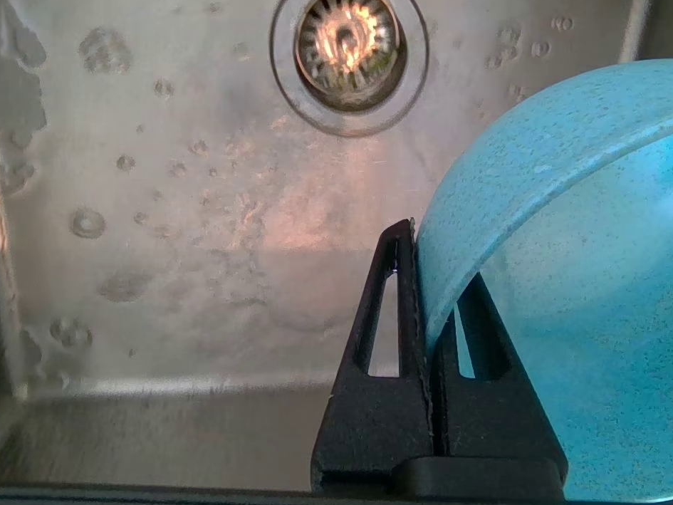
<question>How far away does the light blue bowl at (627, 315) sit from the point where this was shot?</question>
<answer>14.7 centimeters</answer>
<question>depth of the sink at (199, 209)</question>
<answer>37.3 centimeters</answer>
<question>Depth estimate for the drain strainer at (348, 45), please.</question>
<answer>35.9 centimeters</answer>
